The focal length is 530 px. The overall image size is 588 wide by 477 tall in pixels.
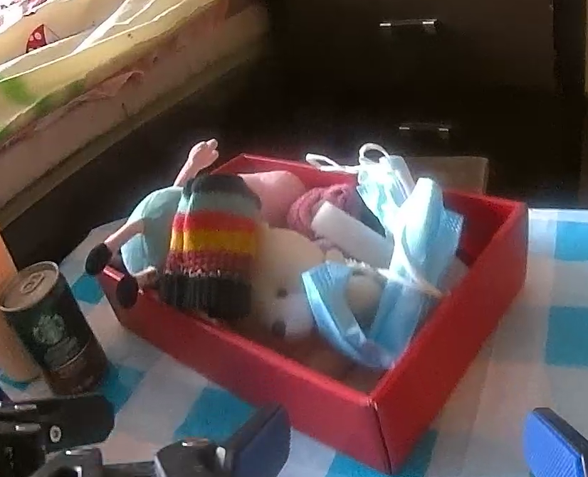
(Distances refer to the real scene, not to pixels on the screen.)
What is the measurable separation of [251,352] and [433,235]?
0.12 meters

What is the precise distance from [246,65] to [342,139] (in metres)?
0.23

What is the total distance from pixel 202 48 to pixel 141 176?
0.769 ft

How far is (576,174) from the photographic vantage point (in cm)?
78.1

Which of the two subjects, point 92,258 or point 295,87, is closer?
point 92,258

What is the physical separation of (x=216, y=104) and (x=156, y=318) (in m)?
0.57

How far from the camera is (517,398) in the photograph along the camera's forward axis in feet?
0.92

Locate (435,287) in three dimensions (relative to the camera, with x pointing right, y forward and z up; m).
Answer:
(0.075, 0.277, -0.026)

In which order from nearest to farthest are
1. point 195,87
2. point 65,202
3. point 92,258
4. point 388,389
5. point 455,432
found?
point 388,389 → point 455,432 → point 92,258 → point 65,202 → point 195,87

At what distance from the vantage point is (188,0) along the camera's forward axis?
75.4 centimetres

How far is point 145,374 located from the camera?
0.38 m

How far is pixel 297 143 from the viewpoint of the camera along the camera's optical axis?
104.4cm

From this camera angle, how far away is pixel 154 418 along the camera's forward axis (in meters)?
0.34

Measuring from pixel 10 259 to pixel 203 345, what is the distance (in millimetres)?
189

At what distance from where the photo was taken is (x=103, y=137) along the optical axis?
2.215ft

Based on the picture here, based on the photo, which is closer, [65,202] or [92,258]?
[92,258]

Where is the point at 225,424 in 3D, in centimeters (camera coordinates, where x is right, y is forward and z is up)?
(-4.8, 32.7, -11.7)

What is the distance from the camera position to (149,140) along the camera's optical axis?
0.74 m

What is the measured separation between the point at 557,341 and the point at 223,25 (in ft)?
2.44

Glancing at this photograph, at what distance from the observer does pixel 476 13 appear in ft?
2.36

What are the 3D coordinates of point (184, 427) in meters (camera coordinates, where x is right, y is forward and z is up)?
(-0.077, 0.332, -0.122)

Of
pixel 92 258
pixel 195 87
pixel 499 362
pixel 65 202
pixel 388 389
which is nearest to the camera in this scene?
pixel 388 389

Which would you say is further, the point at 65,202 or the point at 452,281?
the point at 65,202
